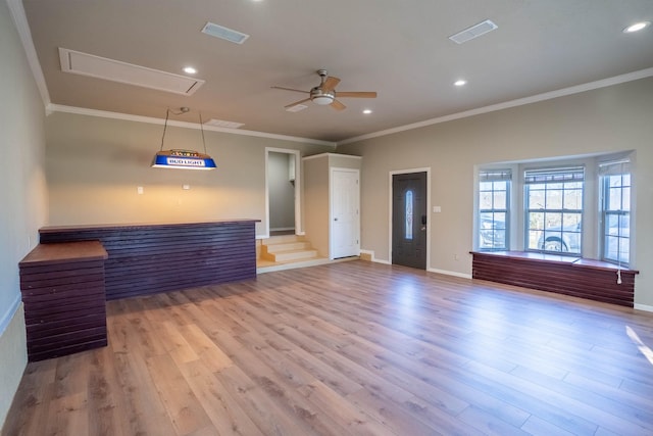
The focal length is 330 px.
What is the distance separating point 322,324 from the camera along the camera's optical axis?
12.3 ft

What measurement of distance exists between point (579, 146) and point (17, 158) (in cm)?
652

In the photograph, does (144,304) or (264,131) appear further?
(264,131)

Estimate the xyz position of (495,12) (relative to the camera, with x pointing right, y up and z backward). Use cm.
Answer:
(141, 172, -276)

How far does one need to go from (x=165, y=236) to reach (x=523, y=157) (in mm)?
5751

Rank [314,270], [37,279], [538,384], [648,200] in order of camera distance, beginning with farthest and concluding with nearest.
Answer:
[314,270] → [648,200] → [37,279] → [538,384]

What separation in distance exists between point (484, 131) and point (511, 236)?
78.6 inches

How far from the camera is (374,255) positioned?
775cm

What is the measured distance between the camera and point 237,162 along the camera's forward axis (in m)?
7.10

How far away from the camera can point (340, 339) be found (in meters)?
3.33

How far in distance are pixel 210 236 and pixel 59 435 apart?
3734 millimetres

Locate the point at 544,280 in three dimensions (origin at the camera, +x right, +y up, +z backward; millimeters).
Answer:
(3371, -963, -5109)

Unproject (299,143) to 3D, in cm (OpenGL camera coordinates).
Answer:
(-66, 182, -806)

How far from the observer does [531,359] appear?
2865 mm

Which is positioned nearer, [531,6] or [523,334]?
[531,6]

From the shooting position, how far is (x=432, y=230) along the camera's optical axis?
21.5 ft

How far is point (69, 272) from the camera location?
3084 millimetres

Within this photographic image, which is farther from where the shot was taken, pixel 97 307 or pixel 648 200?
pixel 648 200

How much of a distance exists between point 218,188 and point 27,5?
4.39m

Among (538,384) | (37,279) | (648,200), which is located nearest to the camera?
(538,384)

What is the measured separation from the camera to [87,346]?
316cm

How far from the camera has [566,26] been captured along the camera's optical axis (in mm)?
2975

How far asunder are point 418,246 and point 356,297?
2.55 m
